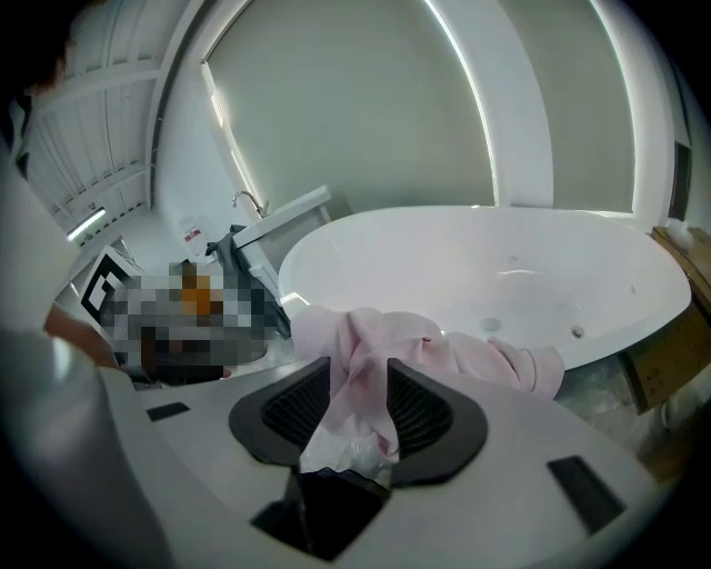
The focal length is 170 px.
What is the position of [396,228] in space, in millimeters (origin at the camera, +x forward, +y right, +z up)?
(654, 156, 209)

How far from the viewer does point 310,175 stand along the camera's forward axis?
3.002 ft

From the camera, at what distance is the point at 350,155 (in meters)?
0.775

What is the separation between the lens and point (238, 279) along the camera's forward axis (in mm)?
589

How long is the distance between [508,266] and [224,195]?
1.911m

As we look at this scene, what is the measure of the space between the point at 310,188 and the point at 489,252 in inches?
40.92

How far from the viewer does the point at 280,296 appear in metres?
0.292

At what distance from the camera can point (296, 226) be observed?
26.23 inches

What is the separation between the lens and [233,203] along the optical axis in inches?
33.55

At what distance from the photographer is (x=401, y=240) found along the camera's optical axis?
0.656 m

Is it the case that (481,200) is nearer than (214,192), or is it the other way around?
(481,200)

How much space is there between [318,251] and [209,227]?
6.020 ft

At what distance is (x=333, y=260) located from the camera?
539mm

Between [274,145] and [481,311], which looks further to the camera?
[274,145]

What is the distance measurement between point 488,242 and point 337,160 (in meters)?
0.858

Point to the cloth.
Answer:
[379, 333]

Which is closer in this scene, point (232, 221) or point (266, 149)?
point (266, 149)

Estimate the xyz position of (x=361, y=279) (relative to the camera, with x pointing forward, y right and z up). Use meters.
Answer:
(0.604, 0.015, 0.002)
